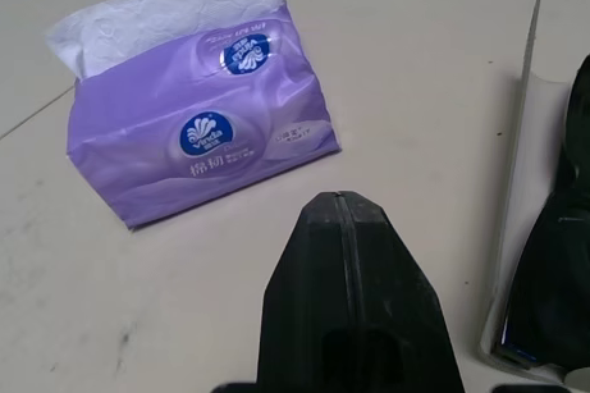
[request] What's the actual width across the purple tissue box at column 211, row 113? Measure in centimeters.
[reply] 7.8 centimeters
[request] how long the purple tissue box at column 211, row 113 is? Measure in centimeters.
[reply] 11.5 centimeters
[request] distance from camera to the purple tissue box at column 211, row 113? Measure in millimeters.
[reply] 223 millimeters
